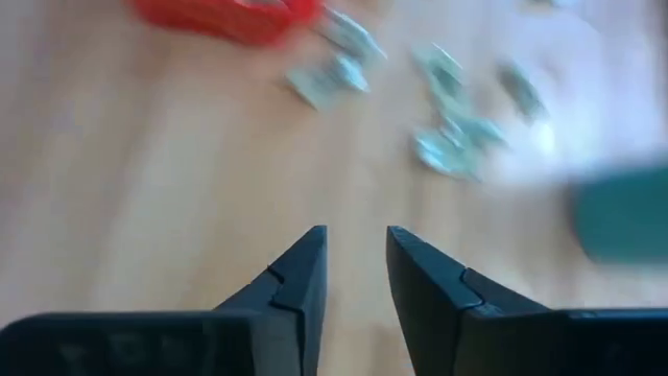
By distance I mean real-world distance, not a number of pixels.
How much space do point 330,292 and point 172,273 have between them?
94 mm

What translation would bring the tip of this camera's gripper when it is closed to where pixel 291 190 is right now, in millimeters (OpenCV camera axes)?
(-36, -16, 112)

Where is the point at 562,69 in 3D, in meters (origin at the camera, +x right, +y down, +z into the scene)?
(0.244, -0.124, 0.356)

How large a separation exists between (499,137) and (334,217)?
0.17 m

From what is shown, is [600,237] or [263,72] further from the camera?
[600,237]

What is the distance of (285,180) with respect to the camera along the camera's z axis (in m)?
0.22

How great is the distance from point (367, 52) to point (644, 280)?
359 mm

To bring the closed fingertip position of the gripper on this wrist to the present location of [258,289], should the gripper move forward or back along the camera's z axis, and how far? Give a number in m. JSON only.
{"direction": "back", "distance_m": 0.043}

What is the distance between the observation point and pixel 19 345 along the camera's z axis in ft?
0.11

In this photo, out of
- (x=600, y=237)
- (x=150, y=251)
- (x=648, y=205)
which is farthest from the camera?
(x=600, y=237)

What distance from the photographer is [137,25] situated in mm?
204

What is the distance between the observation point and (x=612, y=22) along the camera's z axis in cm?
41.3

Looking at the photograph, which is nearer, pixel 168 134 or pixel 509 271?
pixel 168 134

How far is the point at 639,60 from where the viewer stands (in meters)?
0.42

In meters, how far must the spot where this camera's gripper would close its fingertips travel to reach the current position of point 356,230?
0.12

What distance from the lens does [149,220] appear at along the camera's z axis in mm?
187

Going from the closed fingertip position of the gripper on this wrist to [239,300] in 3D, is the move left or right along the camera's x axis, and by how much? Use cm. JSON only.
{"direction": "left", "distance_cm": 2.7}

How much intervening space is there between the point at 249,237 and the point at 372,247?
0.272ft

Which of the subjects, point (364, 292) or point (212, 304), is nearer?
point (212, 304)

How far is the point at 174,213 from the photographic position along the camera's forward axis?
0.19 meters

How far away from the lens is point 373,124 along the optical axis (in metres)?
0.25

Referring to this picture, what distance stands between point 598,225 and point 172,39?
1.192ft

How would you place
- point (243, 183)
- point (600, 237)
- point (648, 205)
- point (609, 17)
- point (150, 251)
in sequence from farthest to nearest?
point (609, 17) > point (600, 237) > point (648, 205) > point (243, 183) > point (150, 251)

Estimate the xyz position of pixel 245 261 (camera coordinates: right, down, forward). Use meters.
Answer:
(-0.051, 0.044, 0.202)

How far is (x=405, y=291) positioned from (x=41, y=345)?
0.07 metres

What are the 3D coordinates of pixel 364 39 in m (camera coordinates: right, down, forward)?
(0.025, -0.110, 0.253)

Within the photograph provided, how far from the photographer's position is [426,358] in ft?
0.26
